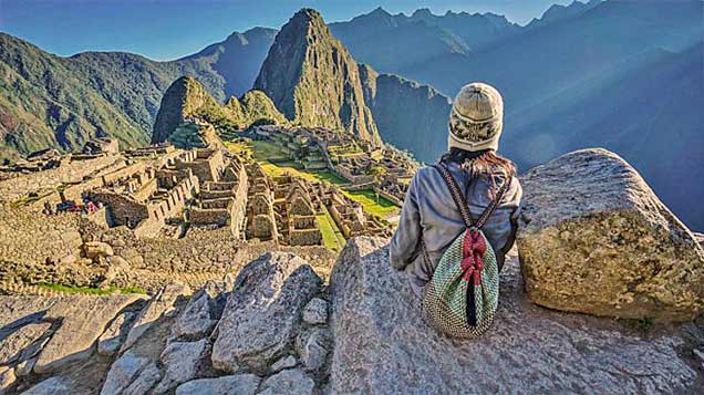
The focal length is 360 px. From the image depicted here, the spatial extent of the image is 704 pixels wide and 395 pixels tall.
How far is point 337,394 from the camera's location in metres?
2.50

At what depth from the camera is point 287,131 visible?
67.8 meters

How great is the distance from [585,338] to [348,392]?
71.2 inches

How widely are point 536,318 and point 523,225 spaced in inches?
31.2

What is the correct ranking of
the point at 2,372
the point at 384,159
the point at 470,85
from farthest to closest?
the point at 384,159
the point at 2,372
the point at 470,85

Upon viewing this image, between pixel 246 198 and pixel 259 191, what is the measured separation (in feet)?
2.75

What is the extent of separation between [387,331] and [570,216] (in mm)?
1605

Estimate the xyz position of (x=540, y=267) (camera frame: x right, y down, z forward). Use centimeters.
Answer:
(144, 53, 277)

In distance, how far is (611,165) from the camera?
3.03 m

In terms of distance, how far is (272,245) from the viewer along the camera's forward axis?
13.5 metres

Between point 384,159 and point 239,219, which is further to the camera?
point 384,159

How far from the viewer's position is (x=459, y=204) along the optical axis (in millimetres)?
2303

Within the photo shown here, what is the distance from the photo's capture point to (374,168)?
44156 millimetres

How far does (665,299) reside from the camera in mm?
2678

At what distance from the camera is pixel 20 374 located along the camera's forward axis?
3414 millimetres

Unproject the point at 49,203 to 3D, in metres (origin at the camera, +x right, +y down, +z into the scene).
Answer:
(-12.23, 0.22, 14.64)

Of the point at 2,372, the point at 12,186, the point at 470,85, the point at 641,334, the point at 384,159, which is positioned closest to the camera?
the point at 470,85

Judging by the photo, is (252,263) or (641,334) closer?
(641,334)

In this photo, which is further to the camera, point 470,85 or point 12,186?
point 12,186

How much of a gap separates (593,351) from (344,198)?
85.8ft

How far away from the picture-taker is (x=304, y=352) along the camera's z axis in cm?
295

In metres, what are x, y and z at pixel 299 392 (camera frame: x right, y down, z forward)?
(-0.38, 1.41, 2.63)

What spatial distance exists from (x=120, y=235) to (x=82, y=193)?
21.2 feet
